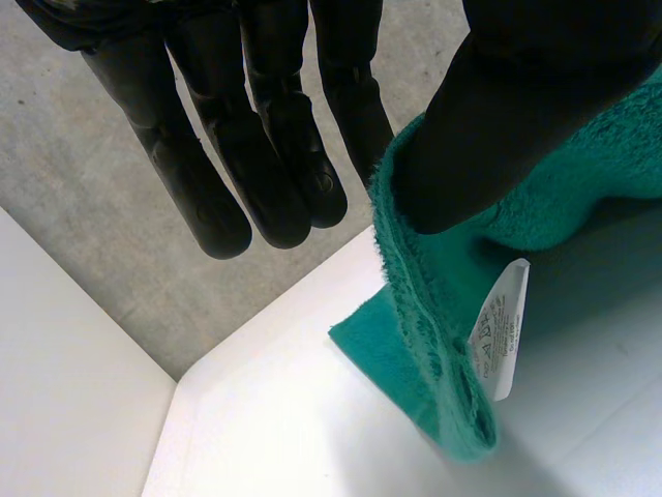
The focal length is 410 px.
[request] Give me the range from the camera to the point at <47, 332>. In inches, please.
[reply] 19.6 inches
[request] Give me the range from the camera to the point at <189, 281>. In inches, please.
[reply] 26.7 inches
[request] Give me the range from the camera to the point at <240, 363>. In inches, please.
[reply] 22.2 inches
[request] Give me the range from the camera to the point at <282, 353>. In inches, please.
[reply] 19.7 inches
